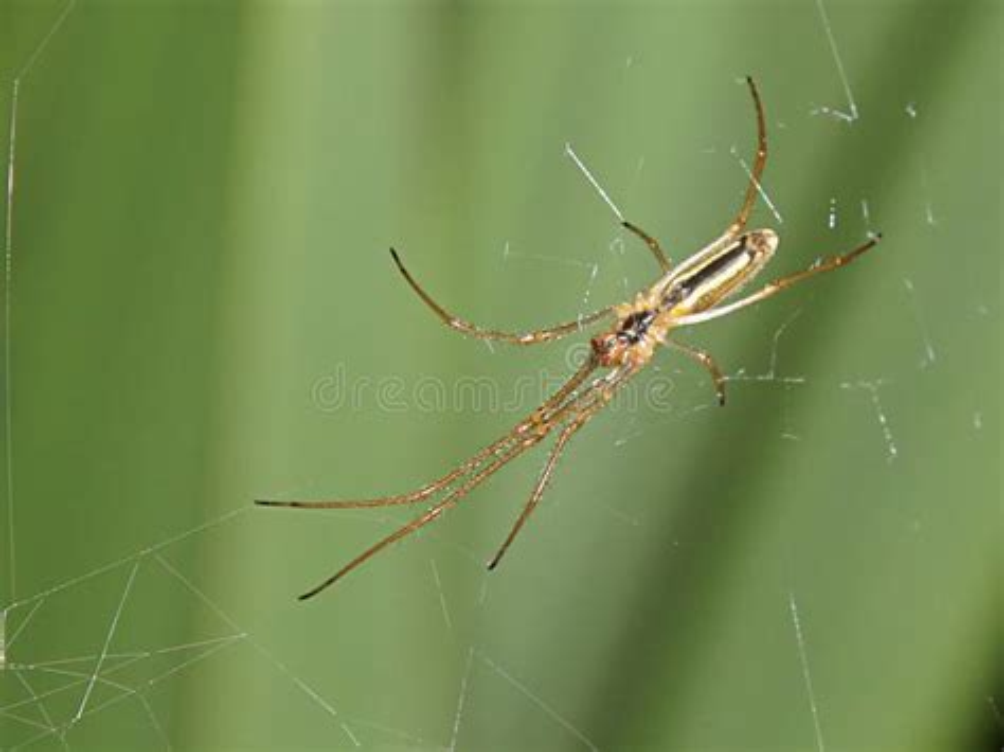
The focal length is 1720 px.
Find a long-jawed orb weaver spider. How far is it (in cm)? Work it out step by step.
Position in the image: (604, 356)
Endpoints: (303, 594), (875, 238)
Size in pixels = sqrt((875 - 303)^2 + (594 - 238)^2) = 674 px
Physical size ≈ 3.0 cm
Depth = focal length * physical size / size in pixels = 1720 * 3.0 / 674 = 7.7 cm
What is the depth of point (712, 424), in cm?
6.6
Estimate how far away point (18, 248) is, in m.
0.058
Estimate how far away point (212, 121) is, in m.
0.057
